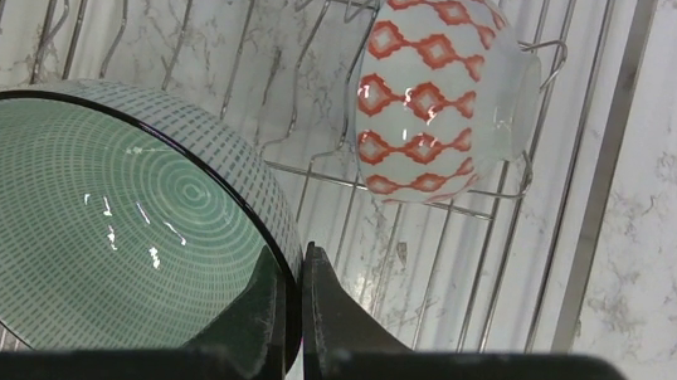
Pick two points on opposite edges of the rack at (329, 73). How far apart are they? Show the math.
Physical span ≈ 37.2 cm
Edge pixels: (40, 7), (583, 131)
Span in pixels = √((583 − 40)² + (131 − 7)²) = 557 px
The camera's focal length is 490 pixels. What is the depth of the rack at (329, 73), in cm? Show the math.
Distance = focal length × physical span ÷ span in pixels = 490 × 37.2 ÷ 557 = 32.7 cm
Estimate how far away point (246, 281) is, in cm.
16.9
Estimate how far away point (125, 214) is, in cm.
17.7
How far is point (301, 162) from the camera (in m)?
0.327
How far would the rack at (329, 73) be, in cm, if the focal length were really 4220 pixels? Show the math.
Distance = focal length × physical span ÷ span in pixels = 4220 × 37.2 ÷ 557 = 281.8 cm
